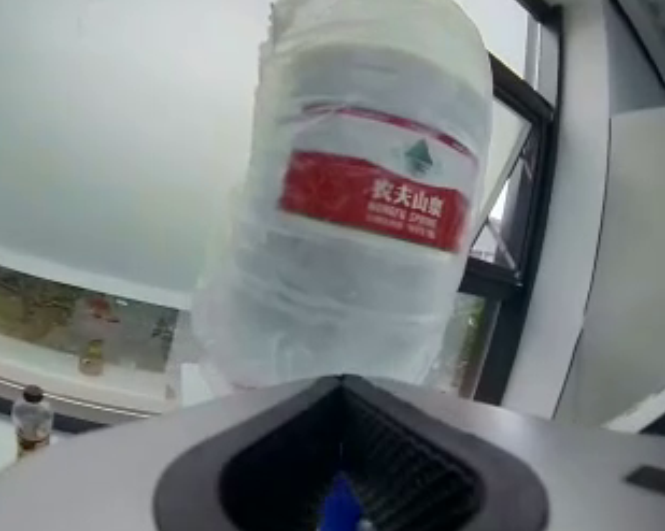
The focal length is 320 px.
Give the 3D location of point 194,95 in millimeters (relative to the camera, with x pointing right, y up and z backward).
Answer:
(-367, 437, -742)

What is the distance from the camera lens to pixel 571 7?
1113 millimetres

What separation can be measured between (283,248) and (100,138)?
29.34 inches

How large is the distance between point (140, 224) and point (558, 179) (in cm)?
156.3

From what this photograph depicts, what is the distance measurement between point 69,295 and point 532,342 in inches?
64.92

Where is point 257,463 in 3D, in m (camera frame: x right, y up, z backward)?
(-0.017, -0.045, -0.068)

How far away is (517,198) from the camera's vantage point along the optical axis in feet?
4.376

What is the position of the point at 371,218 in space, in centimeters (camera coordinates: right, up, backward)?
(3.0, 3.7, -24.8)

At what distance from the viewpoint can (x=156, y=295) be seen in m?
0.803

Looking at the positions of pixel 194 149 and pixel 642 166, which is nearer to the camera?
pixel 194 149

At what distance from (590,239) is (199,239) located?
1.367 meters

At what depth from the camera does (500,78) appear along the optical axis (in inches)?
42.13

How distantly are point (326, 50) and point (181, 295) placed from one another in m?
0.755

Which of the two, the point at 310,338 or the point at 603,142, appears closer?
the point at 310,338

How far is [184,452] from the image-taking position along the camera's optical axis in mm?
62

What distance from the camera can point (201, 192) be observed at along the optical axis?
2.616ft

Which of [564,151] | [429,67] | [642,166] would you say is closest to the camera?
[429,67]

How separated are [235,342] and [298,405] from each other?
0.688 ft

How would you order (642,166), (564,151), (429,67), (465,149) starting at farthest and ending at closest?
(564,151) > (642,166) > (465,149) > (429,67)

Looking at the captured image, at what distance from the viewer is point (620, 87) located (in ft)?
3.428

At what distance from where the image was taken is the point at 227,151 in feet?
2.634

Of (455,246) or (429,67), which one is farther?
(455,246)

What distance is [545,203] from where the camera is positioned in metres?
1.240
